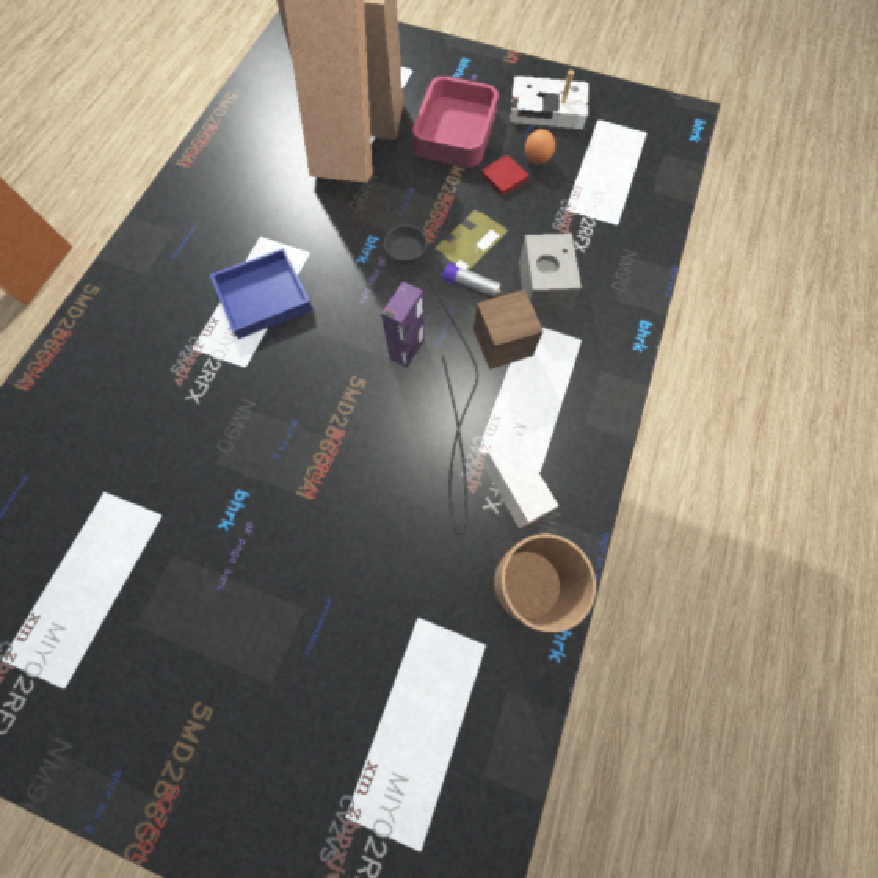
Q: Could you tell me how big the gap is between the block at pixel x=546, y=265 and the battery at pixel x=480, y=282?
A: 28 mm.
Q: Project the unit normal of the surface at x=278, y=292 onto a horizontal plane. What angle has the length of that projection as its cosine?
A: 90 deg.
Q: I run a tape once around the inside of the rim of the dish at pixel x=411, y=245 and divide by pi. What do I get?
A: 50 mm.
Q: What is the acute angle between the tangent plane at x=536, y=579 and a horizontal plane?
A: 0 deg.
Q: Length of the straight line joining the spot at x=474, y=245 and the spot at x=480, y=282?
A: 75 mm.
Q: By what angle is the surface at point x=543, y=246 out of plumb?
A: 89 deg.
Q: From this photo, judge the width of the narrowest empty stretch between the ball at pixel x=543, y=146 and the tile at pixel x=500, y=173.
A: 16 mm.
